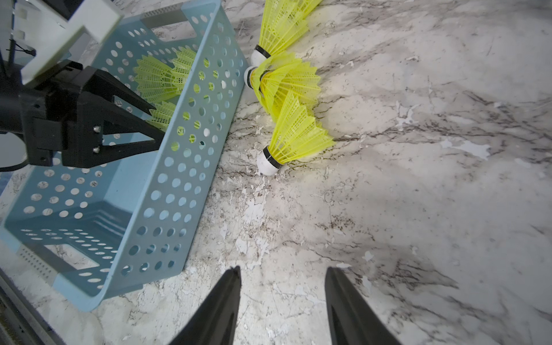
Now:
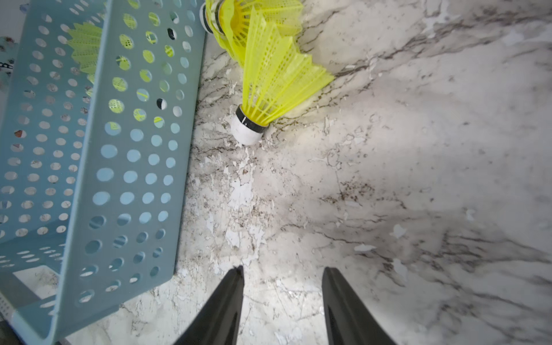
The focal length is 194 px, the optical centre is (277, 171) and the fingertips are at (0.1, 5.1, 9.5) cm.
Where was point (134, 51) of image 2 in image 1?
[200, 95]
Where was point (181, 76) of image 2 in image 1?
[222, 113]
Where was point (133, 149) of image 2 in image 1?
[183, 162]
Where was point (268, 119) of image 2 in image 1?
[286, 160]
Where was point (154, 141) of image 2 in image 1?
[196, 158]
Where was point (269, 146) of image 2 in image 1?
[282, 178]
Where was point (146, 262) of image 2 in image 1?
[168, 253]
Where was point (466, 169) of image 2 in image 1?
[414, 220]
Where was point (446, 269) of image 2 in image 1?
[396, 286]
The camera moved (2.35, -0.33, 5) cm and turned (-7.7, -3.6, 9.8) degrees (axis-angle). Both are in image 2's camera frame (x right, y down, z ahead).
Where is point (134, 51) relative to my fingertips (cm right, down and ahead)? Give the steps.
Same point in image 1: (200, 95)
Lens distortion: small
With the camera's turn undone = (200, 95) rotated by (7.7, 3.6, -9.8) degrees = (195, 80)
Parallax in x = 195 - 134 = 61 px
Pixels from centre = 195 - 277 = -82 px
Depth = (focal length · move right - pixels from centre · move ahead) / parallax = (194 · 2.35 - (-82) · 5) / 61 = (455.9 - (-410)) / 61 = 865.9 / 61 = 14.2 cm
Right of the camera ≈ -10.5 cm
Down from the camera ≈ -8.2 cm
Offset = (right, down, depth) - fingertips = (-10.5, -8.2, 14.2) - (0.1, 5.1, 9.5) = (-10.6, -13.3, 4.7) cm
If I closed now, would that point be between the fingertips? no
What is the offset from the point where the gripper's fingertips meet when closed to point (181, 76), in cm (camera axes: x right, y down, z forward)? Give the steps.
Same point in image 1: (222, 113)
Lens distortion: small
With the camera's turn undone = (222, 113) rotated by (7.7, 3.6, -9.8) degrees = (221, 94)
Parallax in x = 221 - 181 = 40 px
Pixels from centre = 221 - 277 = -56 px
Depth = (focal length · move right - pixels from centre · move ahead) / parallax = (194 · 2.35 - (-56) · 5) / 40 = (455.9 - (-280)) / 40 = 735.9 / 40 = 18.4 cm
Right of the camera ≈ -9.1 cm
Down from the camera ≈ -8.4 cm
Offset = (right, down, depth) - fingertips = (-9.1, -8.4, 18.4) - (0.1, 5.1, 9.5) = (-9.2, -13.5, 8.9) cm
If I closed now, would that point be between the fingertips? no
